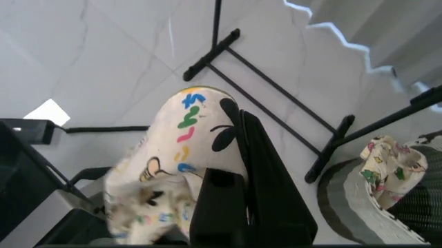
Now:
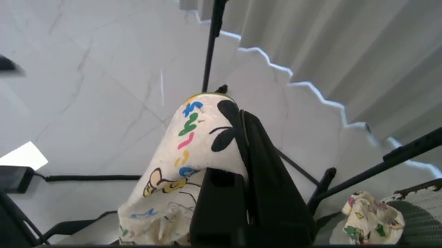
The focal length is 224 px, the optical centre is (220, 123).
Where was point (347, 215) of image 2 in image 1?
[364, 160]
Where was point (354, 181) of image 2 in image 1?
[373, 128]
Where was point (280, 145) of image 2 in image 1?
[296, 92]
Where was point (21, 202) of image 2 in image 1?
[46, 152]
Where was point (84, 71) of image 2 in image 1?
[88, 20]
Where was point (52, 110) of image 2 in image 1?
[62, 64]
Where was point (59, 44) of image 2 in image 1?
out of view
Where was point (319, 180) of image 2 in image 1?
[336, 128]
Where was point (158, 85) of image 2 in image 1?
[166, 33]
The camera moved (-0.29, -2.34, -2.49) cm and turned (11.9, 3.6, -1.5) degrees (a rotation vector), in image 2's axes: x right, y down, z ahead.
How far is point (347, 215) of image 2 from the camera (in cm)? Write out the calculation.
Same point in image 1: (364, 160)
Lens distortion: small
Corrected for the turn = (364, 160) rotated by (-11.9, -3.6, 1.5) degrees = (351, 212)
Shift in x = 351 - 347 = 4 px, too small to triangulate
Depth ≈ 54.6 cm
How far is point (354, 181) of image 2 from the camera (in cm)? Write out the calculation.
Same point in image 1: (373, 128)
Lens distortion: small
Corrected for the turn = (373, 128) rotated by (-11.9, -3.6, 1.5) degrees = (356, 178)
Shift in y = 178 - 181 = -3 px, too small to triangulate
Depth ≈ 76.9 cm
